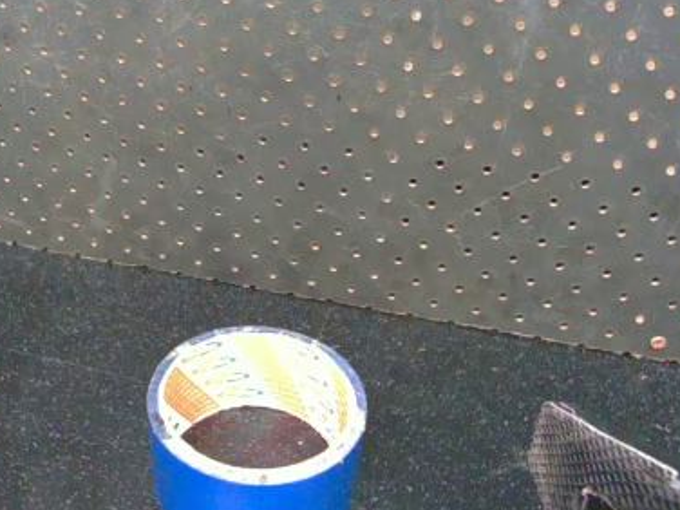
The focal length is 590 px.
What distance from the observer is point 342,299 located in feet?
1.289

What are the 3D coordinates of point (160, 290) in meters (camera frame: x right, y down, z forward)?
(-0.121, 0.024, 0.385)

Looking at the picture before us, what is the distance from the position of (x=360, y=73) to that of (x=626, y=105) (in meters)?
0.135

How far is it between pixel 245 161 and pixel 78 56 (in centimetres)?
12.1

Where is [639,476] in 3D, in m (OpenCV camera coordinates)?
(0.037, 0.028, 0.082)

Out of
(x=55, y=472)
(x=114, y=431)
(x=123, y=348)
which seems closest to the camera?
(x=55, y=472)

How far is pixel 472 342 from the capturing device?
1.240ft

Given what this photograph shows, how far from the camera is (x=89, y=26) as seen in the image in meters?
0.332

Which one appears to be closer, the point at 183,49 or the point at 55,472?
the point at 55,472

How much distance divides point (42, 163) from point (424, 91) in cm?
25.3

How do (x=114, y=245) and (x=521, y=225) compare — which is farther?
(x=114, y=245)

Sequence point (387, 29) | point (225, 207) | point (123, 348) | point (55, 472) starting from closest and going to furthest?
point (55, 472) < point (387, 29) < point (123, 348) < point (225, 207)

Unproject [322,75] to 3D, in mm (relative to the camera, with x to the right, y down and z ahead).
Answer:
(-10, -101, 329)

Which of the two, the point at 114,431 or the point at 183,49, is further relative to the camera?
the point at 183,49

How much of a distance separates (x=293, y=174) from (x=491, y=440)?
18.1 cm

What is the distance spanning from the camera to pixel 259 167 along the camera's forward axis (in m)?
0.359

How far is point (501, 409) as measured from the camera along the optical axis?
13.12 inches

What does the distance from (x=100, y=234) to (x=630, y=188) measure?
326 millimetres

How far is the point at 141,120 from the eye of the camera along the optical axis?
1.162 ft

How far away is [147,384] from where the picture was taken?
31.3 cm

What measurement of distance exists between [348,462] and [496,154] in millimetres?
187

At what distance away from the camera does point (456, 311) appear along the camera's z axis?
385mm

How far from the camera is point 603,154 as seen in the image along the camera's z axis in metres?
0.330
